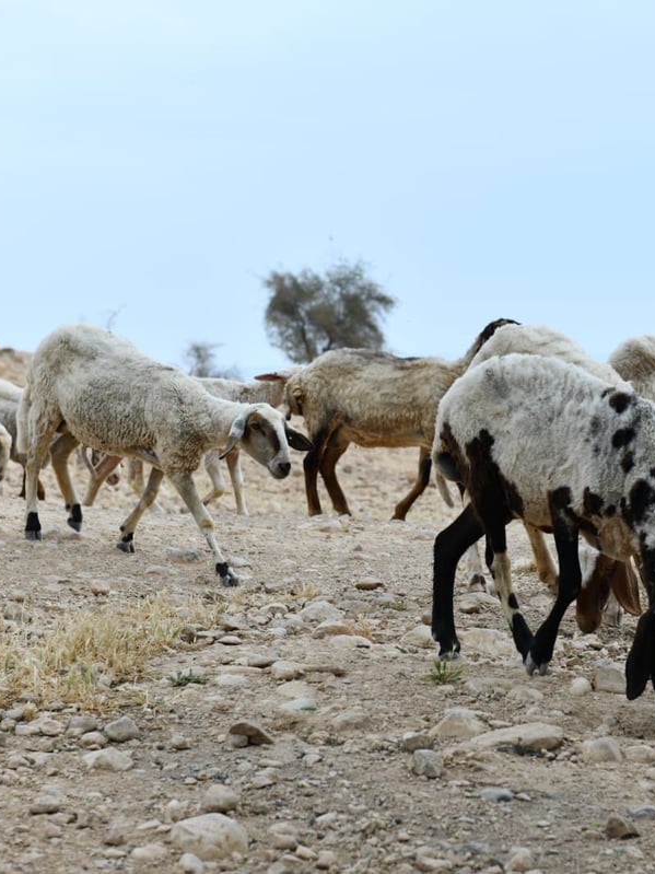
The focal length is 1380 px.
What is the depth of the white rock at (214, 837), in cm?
507.4
